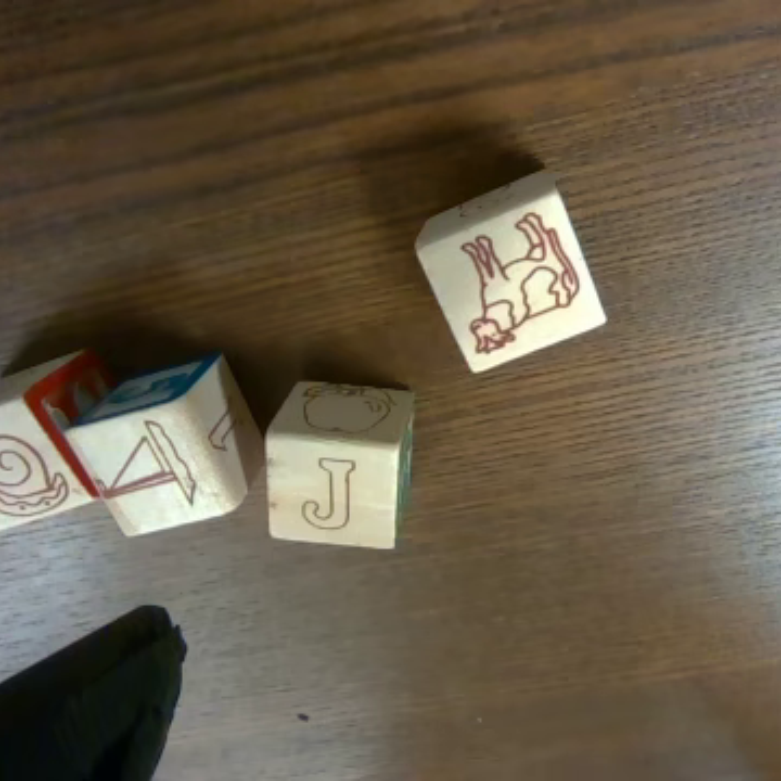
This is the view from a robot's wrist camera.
Is the gripper's left side, from the camera's view, the side facing the animal drawing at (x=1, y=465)?
yes

If I nudge the animal drawing horizontally to increase its separation from the gripper, does it move left or right?
left

